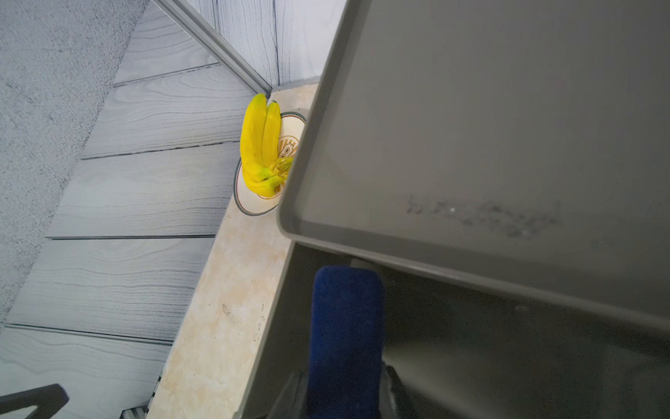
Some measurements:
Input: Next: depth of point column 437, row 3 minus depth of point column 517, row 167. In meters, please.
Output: 0.039 metres
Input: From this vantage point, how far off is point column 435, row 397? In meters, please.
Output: 0.110 metres
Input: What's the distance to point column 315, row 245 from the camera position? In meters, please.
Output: 0.110 metres
